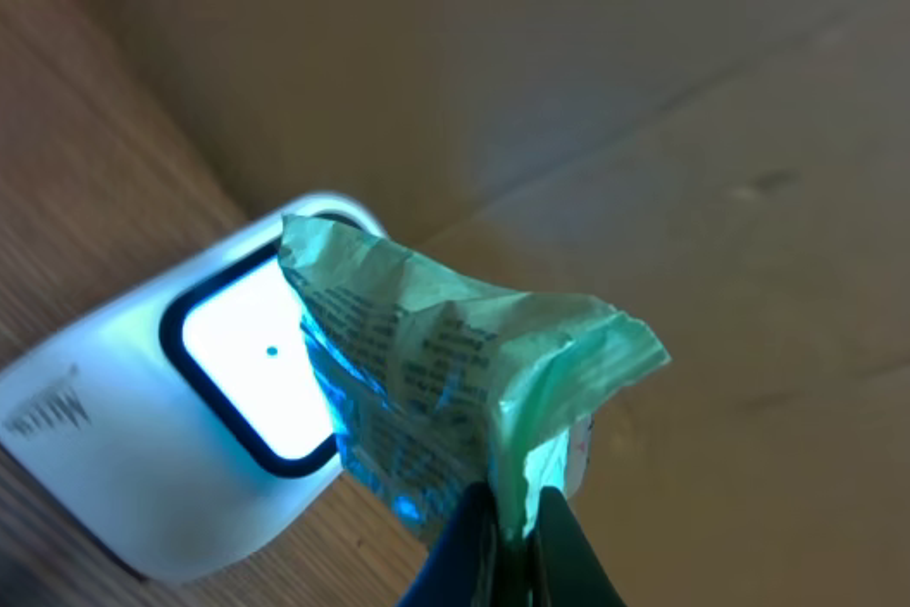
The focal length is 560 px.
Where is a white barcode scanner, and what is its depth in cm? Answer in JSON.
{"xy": [155, 413], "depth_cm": 16.1}
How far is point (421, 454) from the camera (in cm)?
10.8
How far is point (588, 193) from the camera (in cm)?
23.9
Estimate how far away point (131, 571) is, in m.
0.19
